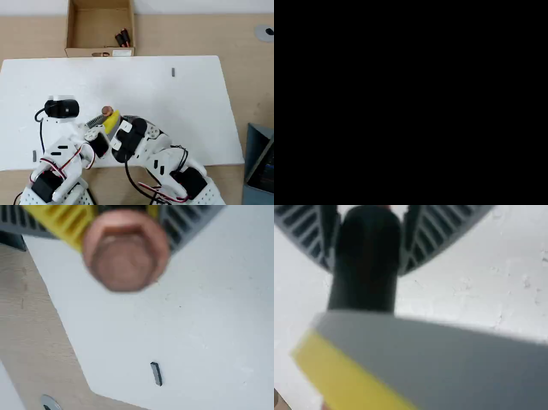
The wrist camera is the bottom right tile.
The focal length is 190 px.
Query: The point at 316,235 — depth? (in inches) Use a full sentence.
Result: The z-distance from the camera to the point at 316,235 is 3.8 inches.
